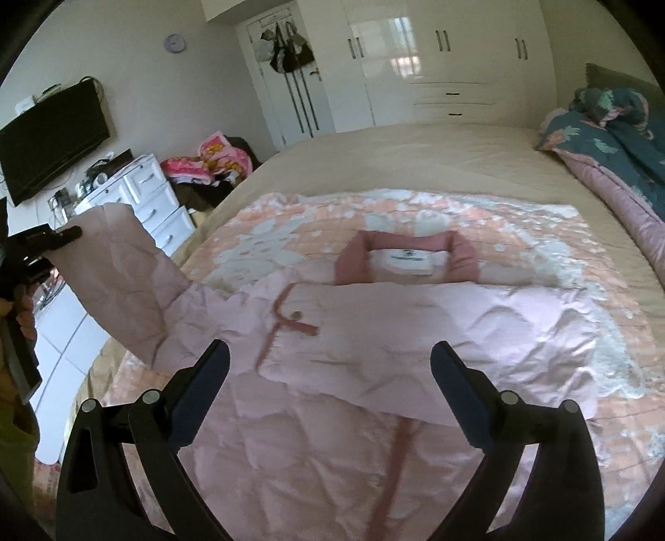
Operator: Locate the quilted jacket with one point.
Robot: (416, 333)
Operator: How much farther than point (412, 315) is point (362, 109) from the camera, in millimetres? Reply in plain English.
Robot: Looks like 1776 mm.
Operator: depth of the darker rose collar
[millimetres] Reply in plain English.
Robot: Estimated at 420 mm.
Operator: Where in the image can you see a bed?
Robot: (416, 158)
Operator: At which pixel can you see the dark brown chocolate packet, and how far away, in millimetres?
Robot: No dark brown chocolate packet in view, so I can't say.
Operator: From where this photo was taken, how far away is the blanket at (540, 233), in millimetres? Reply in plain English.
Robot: Close to 390 mm.
